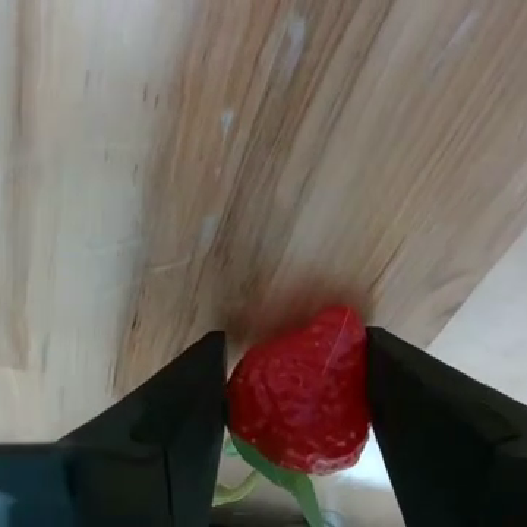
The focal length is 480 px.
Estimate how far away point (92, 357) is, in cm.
11.7
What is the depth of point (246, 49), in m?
0.07
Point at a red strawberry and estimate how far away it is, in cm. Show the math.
Pixel: (297, 400)
Endpoints: (295, 331), (302, 472)
Size in pixels = sqrt((302 - 295)**2 + (472 - 331)**2) = 141 px
Actual size ~ 2.7 cm
Depth = focal length * actual size / size in pixels = 480 * 2.7 / 141 = 9.2 cm
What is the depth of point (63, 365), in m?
0.12
